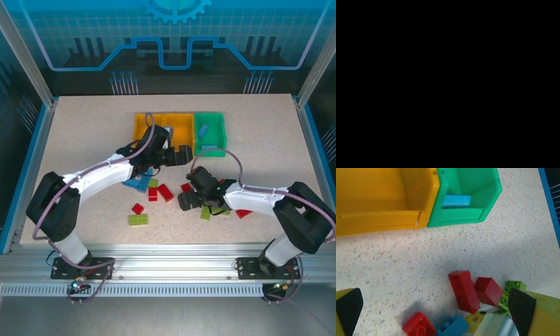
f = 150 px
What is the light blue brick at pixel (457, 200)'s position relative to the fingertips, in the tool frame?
3 centimetres to the right, 2 centimetres up and 18 centimetres forward
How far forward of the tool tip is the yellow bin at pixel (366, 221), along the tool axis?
about 9 centimetres
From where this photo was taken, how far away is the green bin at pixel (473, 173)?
about 28 centimetres
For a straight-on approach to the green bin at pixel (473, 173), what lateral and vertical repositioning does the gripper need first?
7 centimetres to the right and 5 centimetres up
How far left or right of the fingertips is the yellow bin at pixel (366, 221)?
8 centimetres to the left
